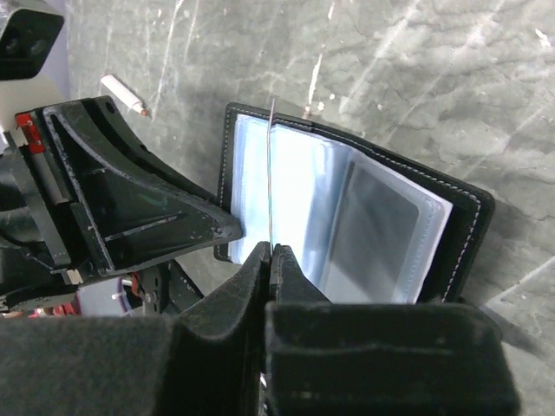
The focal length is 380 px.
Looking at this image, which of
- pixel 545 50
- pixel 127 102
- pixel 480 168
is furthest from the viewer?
pixel 127 102

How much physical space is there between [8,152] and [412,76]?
20.0 cm

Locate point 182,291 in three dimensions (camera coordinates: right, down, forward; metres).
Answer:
(-0.092, 0.081, 0.368)

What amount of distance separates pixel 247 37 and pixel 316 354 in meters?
0.230

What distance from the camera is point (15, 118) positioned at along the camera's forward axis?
0.647 ft

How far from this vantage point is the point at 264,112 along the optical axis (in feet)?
0.700

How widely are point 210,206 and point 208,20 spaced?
0.132 metres

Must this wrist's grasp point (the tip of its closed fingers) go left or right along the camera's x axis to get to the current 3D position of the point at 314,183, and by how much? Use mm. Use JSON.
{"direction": "right", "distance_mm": 19}

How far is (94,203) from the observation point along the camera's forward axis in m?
0.216

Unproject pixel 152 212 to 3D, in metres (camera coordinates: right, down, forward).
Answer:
(-0.076, 0.003, 0.230)

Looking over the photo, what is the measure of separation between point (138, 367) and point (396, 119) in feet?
0.500

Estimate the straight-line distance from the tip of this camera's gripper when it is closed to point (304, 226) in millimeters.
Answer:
53

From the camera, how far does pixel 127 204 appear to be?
0.749ft

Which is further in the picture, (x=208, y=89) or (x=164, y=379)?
(x=208, y=89)

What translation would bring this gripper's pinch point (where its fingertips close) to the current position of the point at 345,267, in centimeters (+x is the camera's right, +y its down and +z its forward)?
(3.4, 1.1, 3.4)

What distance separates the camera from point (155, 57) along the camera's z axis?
33.2 cm

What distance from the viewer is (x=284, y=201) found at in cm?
20.8

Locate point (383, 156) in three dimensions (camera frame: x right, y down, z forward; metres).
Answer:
(0.047, -0.023, 0.163)

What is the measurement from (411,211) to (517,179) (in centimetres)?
3.8

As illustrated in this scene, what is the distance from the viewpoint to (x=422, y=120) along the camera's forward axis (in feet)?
0.495

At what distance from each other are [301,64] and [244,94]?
5.4 centimetres

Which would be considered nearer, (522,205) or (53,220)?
(522,205)

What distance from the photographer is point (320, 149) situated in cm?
18.1

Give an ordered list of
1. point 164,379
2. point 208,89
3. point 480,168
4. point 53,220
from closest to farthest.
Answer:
point 164,379, point 480,168, point 53,220, point 208,89

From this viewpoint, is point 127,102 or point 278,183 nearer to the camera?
point 278,183

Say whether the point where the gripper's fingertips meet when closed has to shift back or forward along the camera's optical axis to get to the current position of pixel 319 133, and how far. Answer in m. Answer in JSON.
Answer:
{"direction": "forward", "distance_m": 0.042}

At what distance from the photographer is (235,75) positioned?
0.245m
